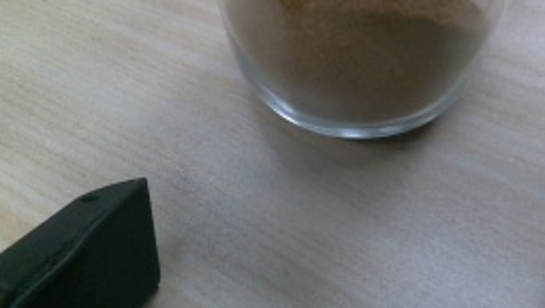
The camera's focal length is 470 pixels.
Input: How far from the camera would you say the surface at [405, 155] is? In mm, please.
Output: 145 mm.
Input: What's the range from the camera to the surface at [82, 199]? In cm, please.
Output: 9.3 cm.
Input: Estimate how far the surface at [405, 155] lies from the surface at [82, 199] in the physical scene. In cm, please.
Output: 9.4 cm.
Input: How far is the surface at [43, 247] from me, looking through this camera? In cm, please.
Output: 7.7 cm.
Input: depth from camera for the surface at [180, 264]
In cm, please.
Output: 13.8 cm.
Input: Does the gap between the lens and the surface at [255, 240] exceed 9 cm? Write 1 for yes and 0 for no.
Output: 1
